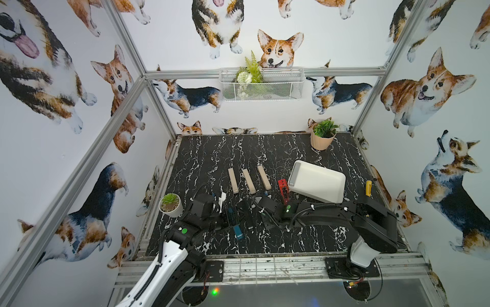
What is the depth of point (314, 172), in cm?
103.3
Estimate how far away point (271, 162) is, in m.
1.107
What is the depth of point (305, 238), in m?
0.834
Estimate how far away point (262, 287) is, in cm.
74.7
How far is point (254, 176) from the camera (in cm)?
104.0
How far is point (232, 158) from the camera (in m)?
1.125
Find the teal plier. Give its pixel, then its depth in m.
(239, 234), 0.823 m
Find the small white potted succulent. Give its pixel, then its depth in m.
(171, 205), 0.848 m
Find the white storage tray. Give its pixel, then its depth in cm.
(324, 184), 102.3 cm
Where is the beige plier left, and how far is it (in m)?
(234, 183), 0.983 m
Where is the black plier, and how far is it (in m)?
(249, 220), 0.885 m
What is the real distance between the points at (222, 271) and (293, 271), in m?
0.280
